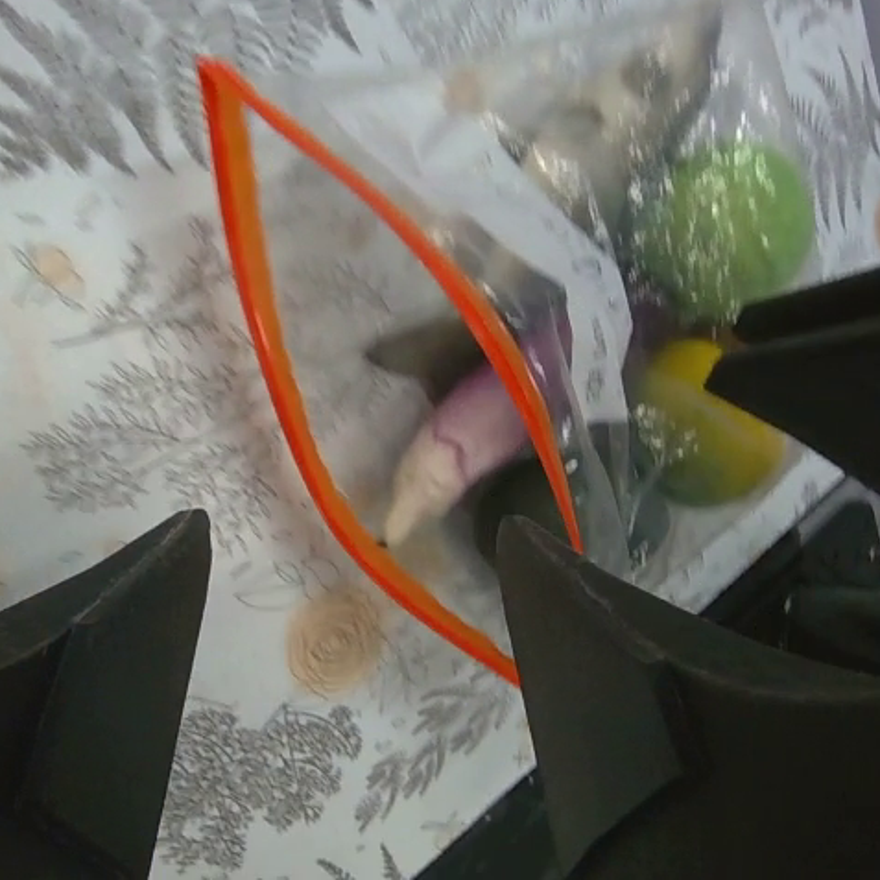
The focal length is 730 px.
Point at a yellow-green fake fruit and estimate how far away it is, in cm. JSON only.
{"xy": [714, 451], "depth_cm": 28.7}
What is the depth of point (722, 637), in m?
0.08
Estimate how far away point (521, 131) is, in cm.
31.2
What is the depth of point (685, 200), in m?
0.30
